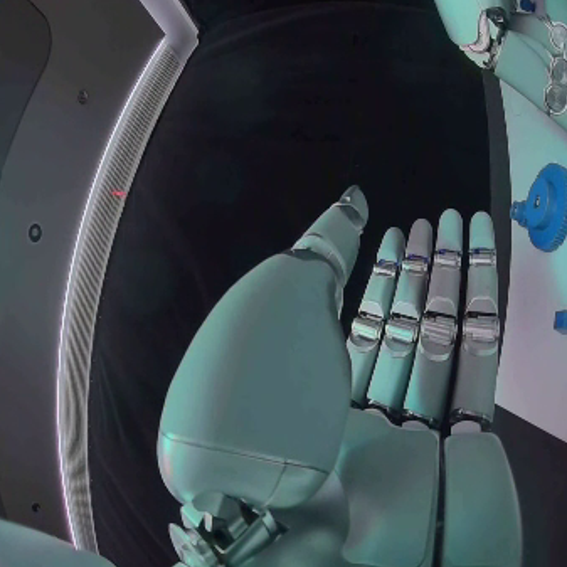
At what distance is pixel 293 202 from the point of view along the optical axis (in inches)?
25.81

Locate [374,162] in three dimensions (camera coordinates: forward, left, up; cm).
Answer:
(56.8, -24.8, 27.3)

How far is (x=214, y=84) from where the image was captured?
3.051 ft

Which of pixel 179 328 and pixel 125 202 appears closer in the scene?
pixel 179 328

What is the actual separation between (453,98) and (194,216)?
93.8 centimetres

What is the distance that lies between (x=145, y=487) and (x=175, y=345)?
52.3cm

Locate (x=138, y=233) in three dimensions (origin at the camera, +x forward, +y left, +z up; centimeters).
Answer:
(94.5, 67.4, 17.8)

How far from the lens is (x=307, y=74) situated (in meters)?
0.71

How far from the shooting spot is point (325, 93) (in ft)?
2.19

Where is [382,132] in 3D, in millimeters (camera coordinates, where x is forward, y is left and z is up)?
(568, -282, 358)

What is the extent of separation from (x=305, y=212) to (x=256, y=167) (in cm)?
23.6

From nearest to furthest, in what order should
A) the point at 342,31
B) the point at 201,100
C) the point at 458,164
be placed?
the point at 458,164 < the point at 342,31 < the point at 201,100

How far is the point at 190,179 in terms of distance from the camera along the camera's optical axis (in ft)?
2.80

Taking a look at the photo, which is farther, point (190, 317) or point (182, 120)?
point (182, 120)

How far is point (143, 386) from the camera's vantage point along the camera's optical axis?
794 mm

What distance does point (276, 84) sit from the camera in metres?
0.76

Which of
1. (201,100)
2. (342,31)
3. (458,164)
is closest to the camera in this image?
(458,164)

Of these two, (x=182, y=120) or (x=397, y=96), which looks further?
(x=182, y=120)

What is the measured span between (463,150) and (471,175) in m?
0.06

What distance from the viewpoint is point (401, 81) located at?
55.8cm

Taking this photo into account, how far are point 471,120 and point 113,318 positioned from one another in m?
1.55

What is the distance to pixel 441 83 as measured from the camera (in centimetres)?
49.5

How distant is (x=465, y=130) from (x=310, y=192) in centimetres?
49.3
